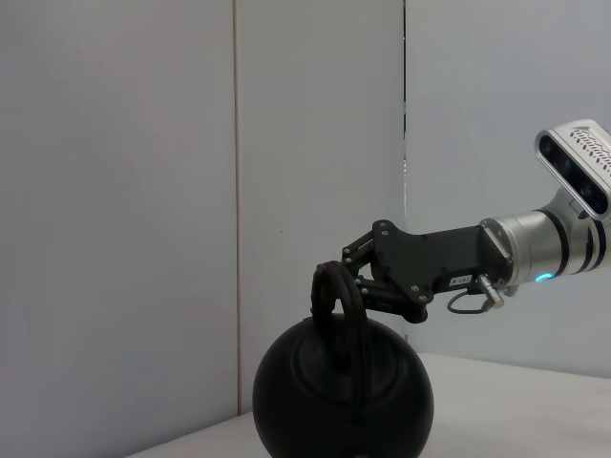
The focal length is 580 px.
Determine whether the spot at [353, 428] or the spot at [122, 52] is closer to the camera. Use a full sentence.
Comparing the spot at [353, 428] and the spot at [122, 52], the smaller distance from the camera belongs to the spot at [353, 428].

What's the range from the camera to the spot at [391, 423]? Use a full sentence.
Looking through the camera, the spot at [391, 423] is about 352mm away.

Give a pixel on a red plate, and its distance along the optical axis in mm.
I'd need a view that shows the red plate, and this one doesn't.

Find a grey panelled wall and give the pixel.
[144, 191]

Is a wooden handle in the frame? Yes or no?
no

